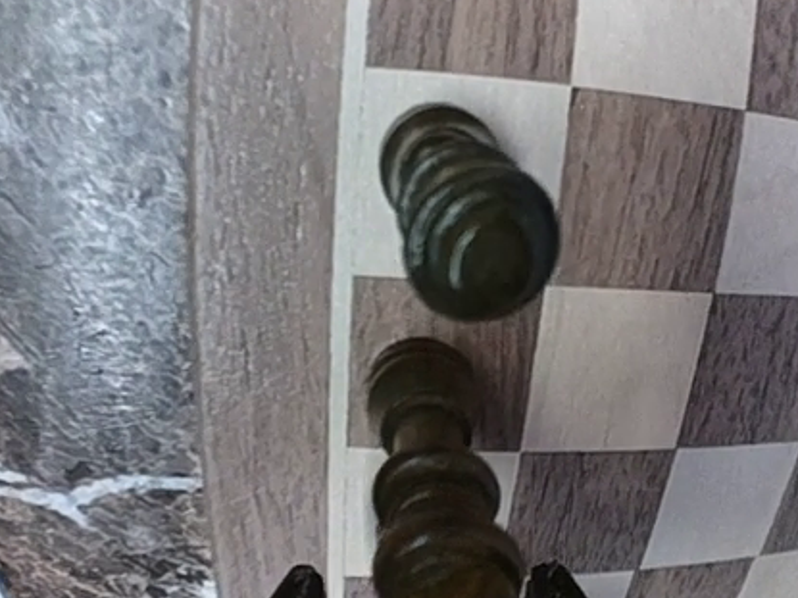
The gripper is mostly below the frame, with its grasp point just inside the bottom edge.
[request] how far to the square checkered wooden board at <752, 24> from gripper tips in each direction
No need to be exact.
[reply] 0.05 metres to the right, 0.08 metres up, 0.04 metres forward
[request] how far to the dark pawn at <477, 222> from gripper tips in each direction
No need to be exact.
[reply] 0.00 metres to the right, 0.07 metres up, 0.02 metres back
